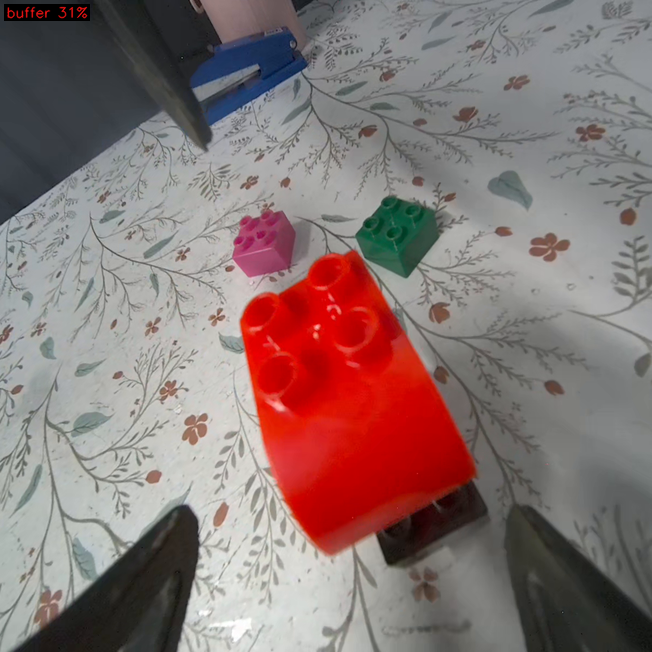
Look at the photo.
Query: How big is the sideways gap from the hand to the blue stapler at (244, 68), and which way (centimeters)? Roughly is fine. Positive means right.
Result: -12
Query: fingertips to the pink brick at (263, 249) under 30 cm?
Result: Yes.
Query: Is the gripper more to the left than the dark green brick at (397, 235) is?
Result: Yes.
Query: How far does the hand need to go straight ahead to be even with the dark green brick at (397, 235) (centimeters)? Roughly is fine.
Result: 12
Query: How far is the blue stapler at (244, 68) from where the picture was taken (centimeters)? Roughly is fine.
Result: 40
